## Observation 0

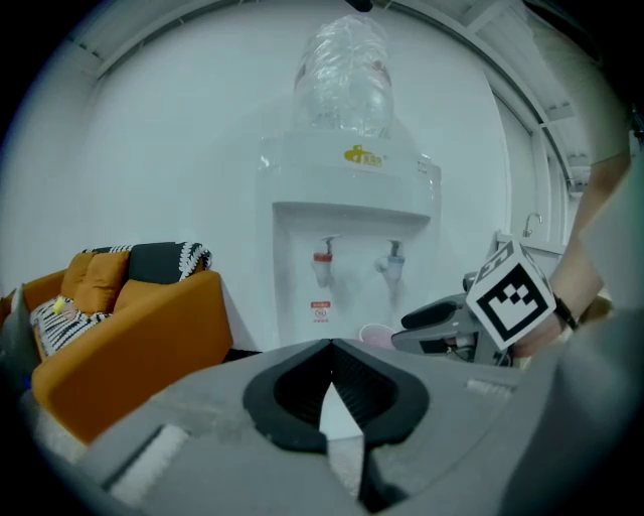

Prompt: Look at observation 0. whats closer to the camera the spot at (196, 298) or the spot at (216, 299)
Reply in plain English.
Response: The spot at (196, 298), I think.

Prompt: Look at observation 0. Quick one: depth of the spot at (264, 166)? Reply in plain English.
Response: It's roughly 499 millimetres from the lens.

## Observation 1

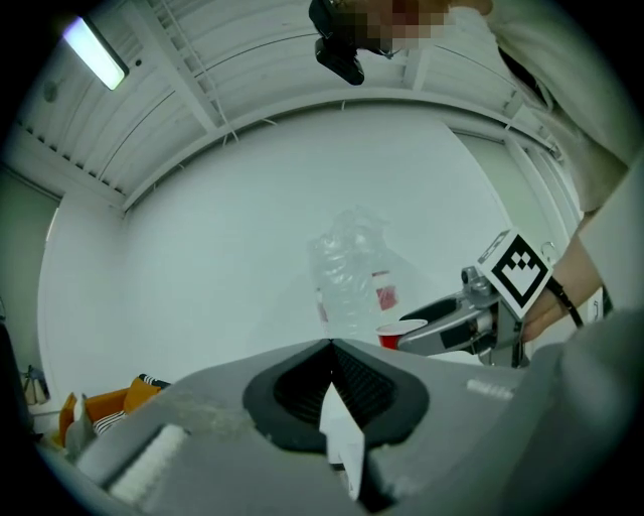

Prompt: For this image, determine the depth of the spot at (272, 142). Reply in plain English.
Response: Close to 985 millimetres.

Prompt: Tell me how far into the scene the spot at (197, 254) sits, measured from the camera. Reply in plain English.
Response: It's about 861 millimetres away.

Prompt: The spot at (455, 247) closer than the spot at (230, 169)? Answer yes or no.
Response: Yes

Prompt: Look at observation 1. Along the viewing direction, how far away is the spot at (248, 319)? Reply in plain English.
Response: I'd say 728 millimetres.

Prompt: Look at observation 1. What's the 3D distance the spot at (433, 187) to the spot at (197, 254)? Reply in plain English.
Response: Estimated: 1566 millimetres.

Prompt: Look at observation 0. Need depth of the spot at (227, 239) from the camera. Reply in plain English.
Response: 553 millimetres from the camera.

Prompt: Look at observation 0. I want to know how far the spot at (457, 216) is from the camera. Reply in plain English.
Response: It's roughly 606 millimetres from the lens.

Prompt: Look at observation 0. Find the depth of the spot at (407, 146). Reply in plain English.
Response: About 510 millimetres from the camera.

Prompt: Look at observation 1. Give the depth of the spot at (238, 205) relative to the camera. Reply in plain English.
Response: 891 millimetres or so.

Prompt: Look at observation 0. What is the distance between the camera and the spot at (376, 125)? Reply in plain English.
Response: 485 millimetres.

